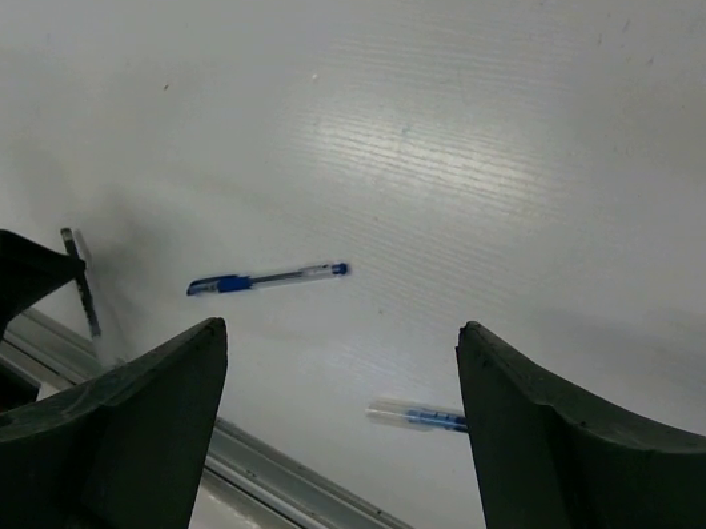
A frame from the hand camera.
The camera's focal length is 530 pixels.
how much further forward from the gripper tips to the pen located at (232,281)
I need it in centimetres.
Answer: ~16.9 cm
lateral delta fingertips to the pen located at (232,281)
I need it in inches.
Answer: left 3.7 in
